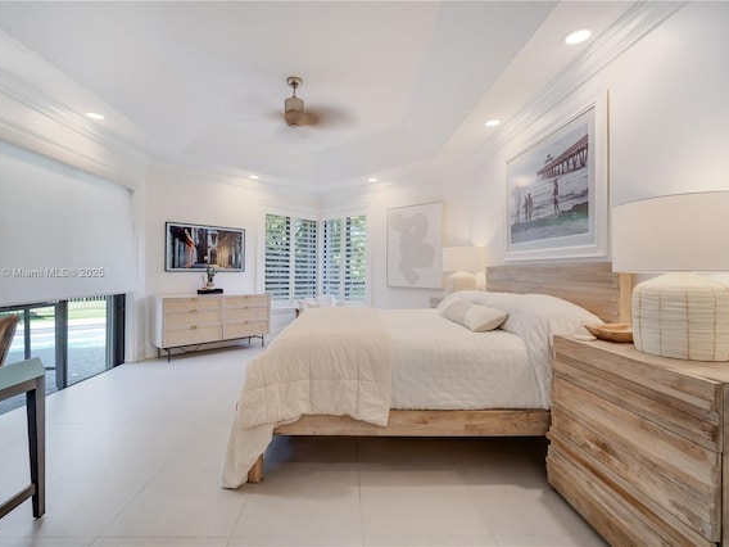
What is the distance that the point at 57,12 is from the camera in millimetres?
1834

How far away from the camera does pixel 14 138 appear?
7.56ft

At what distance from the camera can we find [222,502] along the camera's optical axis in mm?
1527

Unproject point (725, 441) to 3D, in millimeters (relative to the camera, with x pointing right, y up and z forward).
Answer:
(1036, -482, 976)

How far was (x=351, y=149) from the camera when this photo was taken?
4.19 m

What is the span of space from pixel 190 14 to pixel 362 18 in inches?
42.1

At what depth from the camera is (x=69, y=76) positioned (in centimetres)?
232

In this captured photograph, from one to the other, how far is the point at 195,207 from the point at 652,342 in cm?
483

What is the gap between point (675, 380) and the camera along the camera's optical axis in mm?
1098

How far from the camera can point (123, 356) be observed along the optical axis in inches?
148

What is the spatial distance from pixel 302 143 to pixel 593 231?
3273 mm

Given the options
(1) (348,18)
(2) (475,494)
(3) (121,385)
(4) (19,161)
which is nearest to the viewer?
(2) (475,494)

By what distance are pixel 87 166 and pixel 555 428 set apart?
432 cm

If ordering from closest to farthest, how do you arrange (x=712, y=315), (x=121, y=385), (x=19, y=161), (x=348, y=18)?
1. (x=712, y=315)
2. (x=348, y=18)
3. (x=19, y=161)
4. (x=121, y=385)

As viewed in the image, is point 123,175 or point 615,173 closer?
point 615,173

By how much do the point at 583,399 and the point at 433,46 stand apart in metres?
2.34

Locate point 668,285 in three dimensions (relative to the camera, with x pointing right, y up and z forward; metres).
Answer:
(1.20, -0.05, 1.33)

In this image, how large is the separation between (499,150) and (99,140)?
4.13m

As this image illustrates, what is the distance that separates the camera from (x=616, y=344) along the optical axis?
4.97 ft

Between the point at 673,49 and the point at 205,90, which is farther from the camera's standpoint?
the point at 205,90

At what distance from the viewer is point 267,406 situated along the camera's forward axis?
1642 mm

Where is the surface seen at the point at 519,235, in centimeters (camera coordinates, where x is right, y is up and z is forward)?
(140, 35, 301)

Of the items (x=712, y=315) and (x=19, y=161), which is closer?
(x=712, y=315)
